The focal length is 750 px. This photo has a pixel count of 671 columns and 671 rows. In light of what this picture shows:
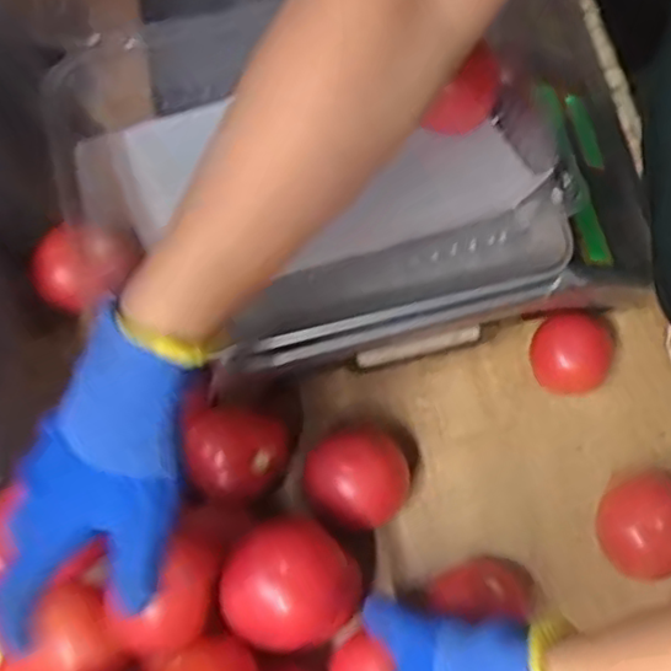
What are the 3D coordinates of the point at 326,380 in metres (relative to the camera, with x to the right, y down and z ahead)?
(0.001, 0.034, 0.581)

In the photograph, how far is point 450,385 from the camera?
56.7 cm

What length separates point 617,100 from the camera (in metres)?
0.584

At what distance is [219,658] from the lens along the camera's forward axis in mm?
439

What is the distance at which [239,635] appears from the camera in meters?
0.454

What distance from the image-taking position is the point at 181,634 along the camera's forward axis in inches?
18.01

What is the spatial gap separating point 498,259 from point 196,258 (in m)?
0.204

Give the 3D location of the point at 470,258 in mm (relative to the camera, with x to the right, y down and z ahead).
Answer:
(89, -49, 474)

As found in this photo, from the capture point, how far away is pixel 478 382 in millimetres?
563

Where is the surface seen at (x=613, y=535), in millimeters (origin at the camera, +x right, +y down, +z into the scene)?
(185, 133, 468)

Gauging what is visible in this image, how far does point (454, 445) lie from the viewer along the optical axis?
0.553 meters

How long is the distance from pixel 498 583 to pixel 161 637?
199mm

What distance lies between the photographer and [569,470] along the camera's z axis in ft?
1.743

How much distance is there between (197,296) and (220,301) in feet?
0.033

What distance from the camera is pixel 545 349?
1.710 ft
